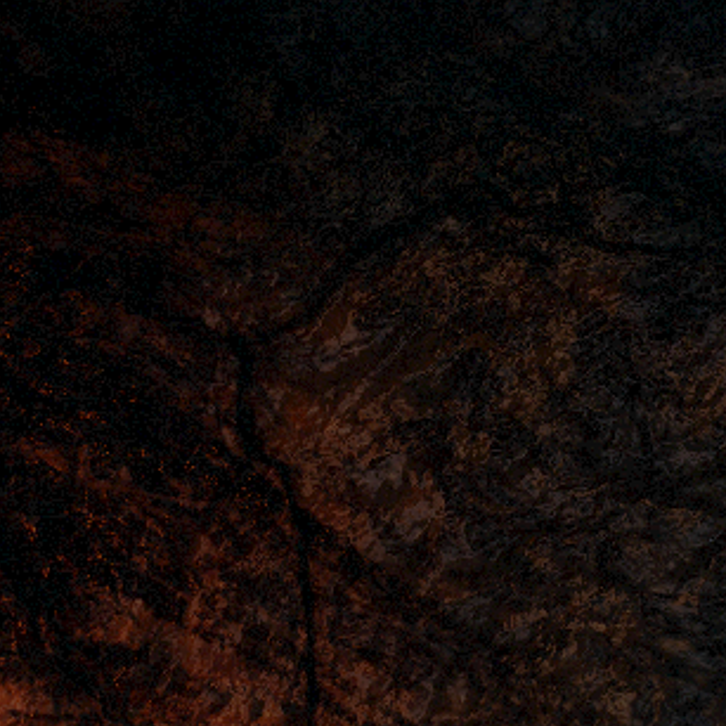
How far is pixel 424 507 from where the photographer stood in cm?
328

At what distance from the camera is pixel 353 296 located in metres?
3.15

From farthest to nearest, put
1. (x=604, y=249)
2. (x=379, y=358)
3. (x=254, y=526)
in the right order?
1. (x=254, y=526)
2. (x=379, y=358)
3. (x=604, y=249)

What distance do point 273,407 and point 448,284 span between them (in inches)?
35.7

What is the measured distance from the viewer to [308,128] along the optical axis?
3266 millimetres

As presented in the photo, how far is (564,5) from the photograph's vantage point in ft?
10.3

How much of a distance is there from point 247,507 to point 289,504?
20 centimetres

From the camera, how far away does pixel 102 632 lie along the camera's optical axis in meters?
3.47

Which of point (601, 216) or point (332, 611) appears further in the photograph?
point (332, 611)

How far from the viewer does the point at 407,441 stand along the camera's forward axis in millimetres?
3247

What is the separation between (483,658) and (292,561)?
918mm

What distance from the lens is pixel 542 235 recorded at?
3035mm

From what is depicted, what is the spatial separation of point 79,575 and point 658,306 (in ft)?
8.76

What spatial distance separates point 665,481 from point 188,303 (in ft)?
6.91

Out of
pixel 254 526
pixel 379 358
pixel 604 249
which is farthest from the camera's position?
pixel 254 526

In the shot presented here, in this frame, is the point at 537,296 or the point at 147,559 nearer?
the point at 537,296

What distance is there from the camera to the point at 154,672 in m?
3.49

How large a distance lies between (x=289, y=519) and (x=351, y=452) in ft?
1.31

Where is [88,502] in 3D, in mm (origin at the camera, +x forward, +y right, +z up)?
(3488, -1160, -576)

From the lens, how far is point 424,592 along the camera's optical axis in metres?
3.33

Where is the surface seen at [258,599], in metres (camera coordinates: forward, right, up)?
(3.48, -0.43, -1.00)

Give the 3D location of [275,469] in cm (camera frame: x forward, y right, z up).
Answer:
(336, -36, -44)

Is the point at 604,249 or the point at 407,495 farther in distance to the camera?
the point at 407,495
